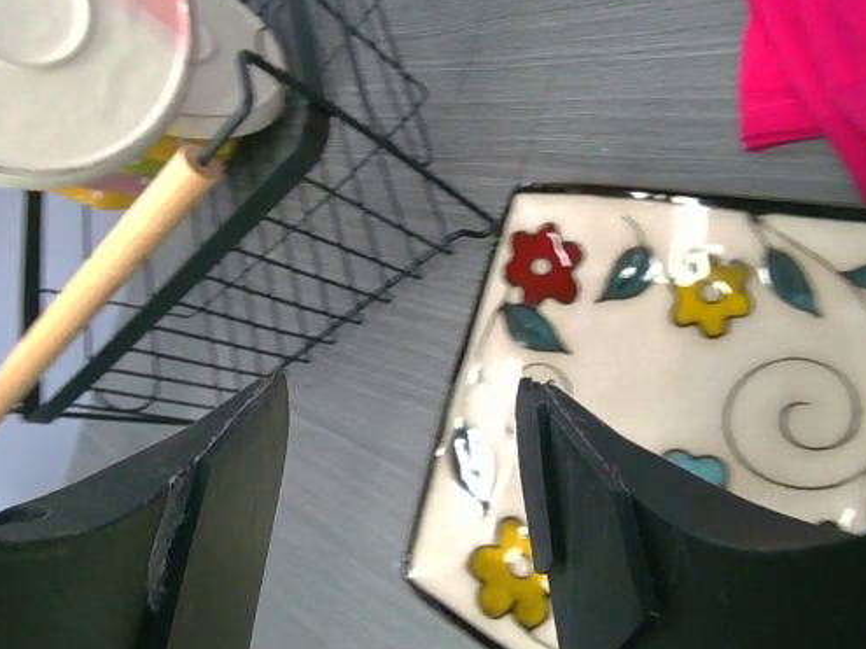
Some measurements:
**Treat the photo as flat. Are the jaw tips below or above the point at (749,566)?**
above

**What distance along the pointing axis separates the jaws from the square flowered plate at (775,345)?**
about 0.072m

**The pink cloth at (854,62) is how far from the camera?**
about 0.274m

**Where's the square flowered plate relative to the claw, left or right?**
right

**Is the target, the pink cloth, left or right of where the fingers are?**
right

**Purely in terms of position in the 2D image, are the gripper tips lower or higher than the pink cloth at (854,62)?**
lower

